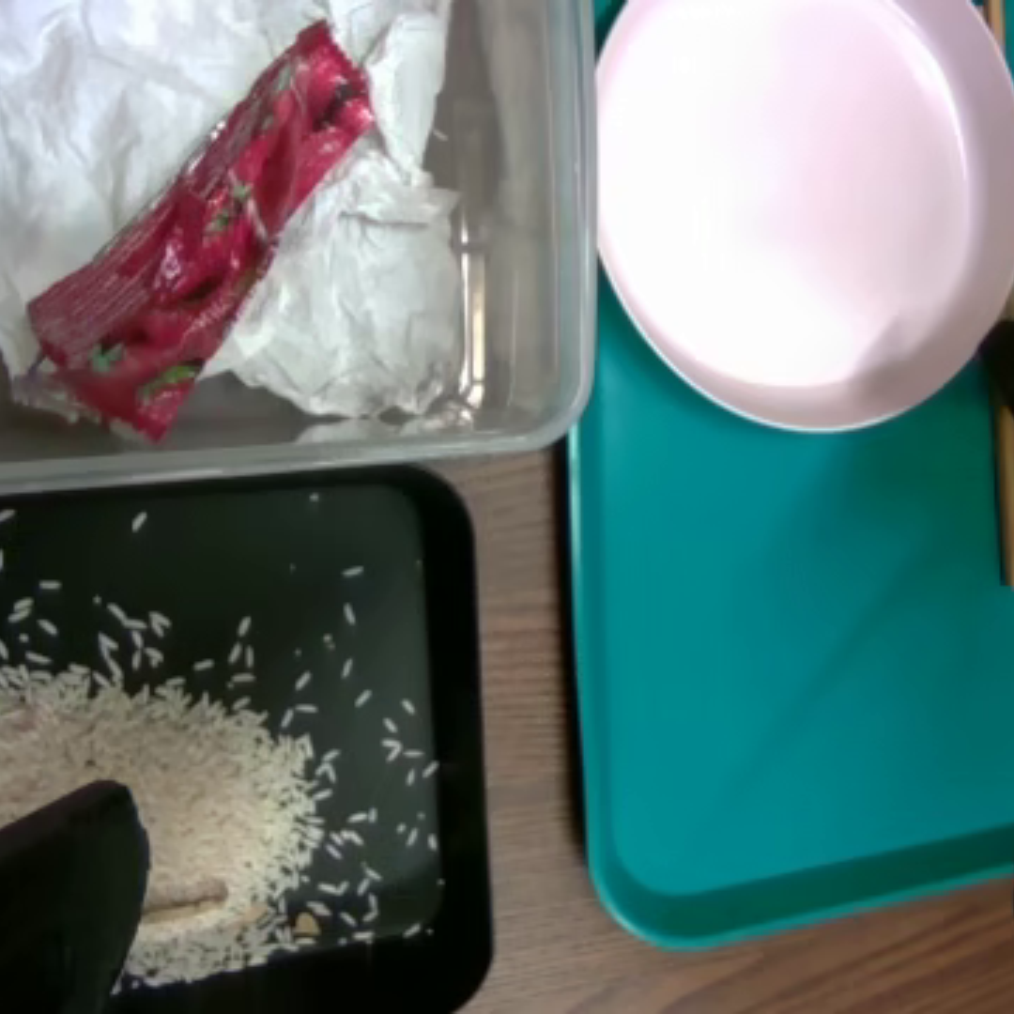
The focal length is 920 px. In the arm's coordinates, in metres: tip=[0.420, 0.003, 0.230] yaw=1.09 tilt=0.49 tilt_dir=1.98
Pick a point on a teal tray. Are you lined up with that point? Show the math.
Teal tray: pixel (849, 702)
Spot straight below the gripper: (367, 553)
Gap right in the picture ≈ 0.199 m
Gap up in the picture ≈ -0.071 m
Picture right, in the arm's axes = (cos(yaw), sin(yaw)) = (cos(1.09), sin(1.09)) = (0.462, 0.887)
Picture up, in the arm's axes = (-sin(yaw), cos(yaw)) = (-0.887, 0.462)
Move = gap right * picture right + gap up * picture up = 0.199 * (0.462, 0.887) + (-0.071) * (-0.887, 0.462) = (0.155, 0.144) m
Target = tip + move = (0.420, 0.003) + (0.155, 0.144) = (0.575, 0.147) m
Length of the move = sqrt(0.155^2 + 0.144^2) = 0.212 m
Lined up (within 0.02 m)? 0.212 >= 0.02, so no
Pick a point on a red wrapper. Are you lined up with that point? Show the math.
Red wrapper: pixel (136, 319)
Spot straight below the gripper: (367, 553)
Gap right in the picture ≈ -0.063 m
Gap up in the picture ≈ 0.071 m
Picture right, in the arm's axes = (cos(yaw), sin(yaw)) = (cos(1.09), sin(1.09)) = (0.462, 0.887)
Picture up, in the arm's axes = (-sin(yaw), cos(yaw)) = (-0.887, 0.462)
Move = gap right * picture right + gap up * picture up = -0.063 * (0.462, 0.887) + 0.071 * (-0.887, 0.462) = (-0.092, -0.023) m
Target = tip + move = (0.420, 0.003) + (-0.092, -0.023) = (0.328, -0.020) m
Length of the move = sqrt((-0.092)^2 + (-0.023)^2) = 0.095 m
Lined up (within 0.02 m)? 0.095 >= 0.02, so no
